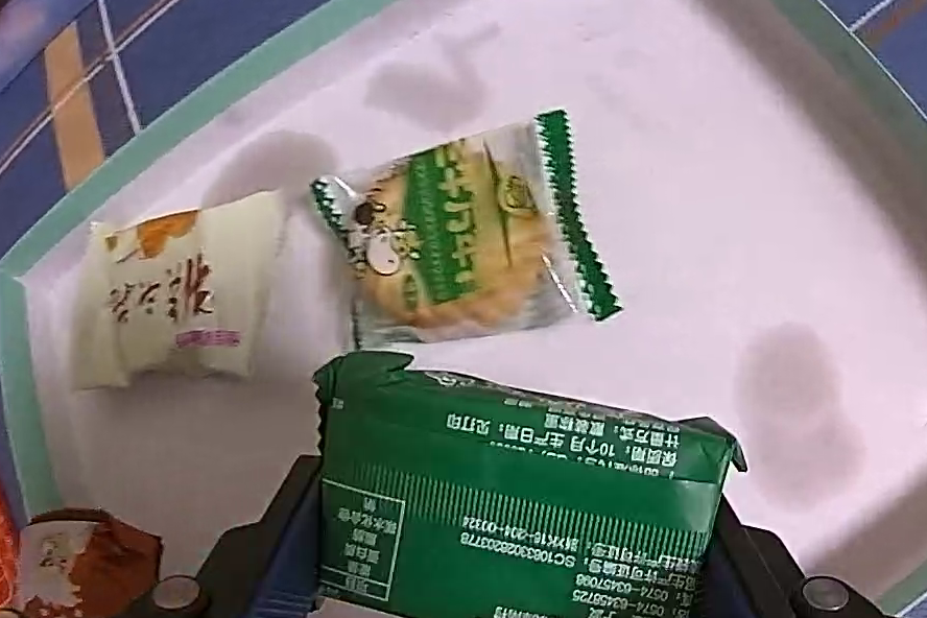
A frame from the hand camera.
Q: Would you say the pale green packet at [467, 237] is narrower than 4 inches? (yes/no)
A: yes
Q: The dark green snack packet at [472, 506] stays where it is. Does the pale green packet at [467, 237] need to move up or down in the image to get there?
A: down
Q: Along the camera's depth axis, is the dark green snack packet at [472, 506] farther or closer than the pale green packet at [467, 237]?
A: closer
